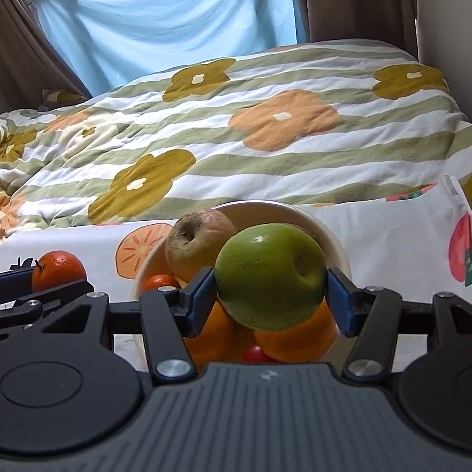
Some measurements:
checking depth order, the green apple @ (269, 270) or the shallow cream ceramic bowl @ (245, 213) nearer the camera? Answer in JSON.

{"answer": "green apple"}

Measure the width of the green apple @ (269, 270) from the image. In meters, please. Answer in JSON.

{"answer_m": 0.044}

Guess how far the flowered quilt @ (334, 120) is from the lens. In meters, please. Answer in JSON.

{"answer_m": 0.802}

